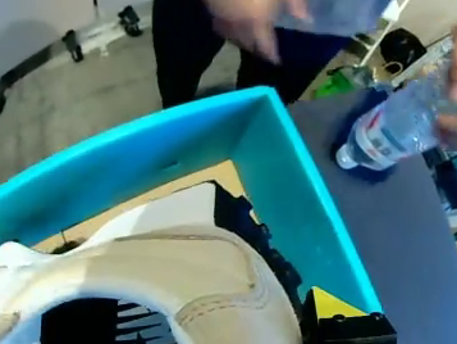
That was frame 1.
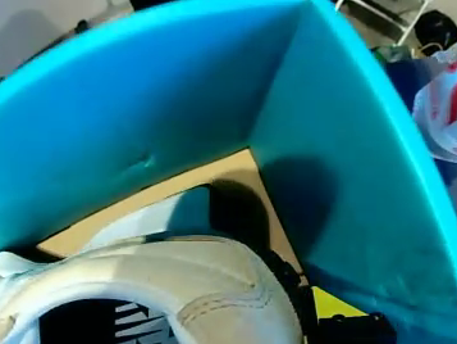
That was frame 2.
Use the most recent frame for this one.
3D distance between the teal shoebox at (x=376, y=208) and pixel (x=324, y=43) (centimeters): 5
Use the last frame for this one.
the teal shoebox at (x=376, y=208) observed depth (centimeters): 8
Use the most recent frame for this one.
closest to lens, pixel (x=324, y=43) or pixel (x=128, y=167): pixel (x=324, y=43)
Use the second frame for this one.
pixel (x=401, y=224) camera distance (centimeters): 7
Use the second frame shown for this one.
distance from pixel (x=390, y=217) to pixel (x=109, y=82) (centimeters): 10
